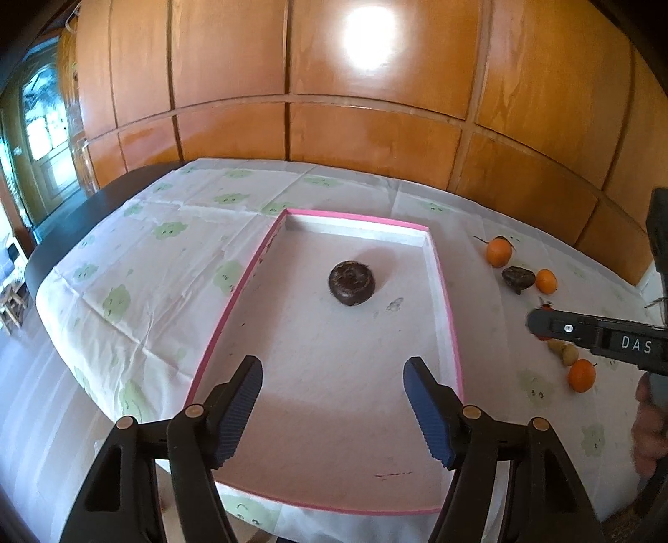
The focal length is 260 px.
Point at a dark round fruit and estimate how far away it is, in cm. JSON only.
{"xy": [351, 280], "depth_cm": 23.4}
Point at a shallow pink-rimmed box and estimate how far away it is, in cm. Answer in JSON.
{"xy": [332, 438], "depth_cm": 16.0}
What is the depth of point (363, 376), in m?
0.20
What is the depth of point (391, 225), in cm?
30.4
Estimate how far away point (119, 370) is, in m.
0.18
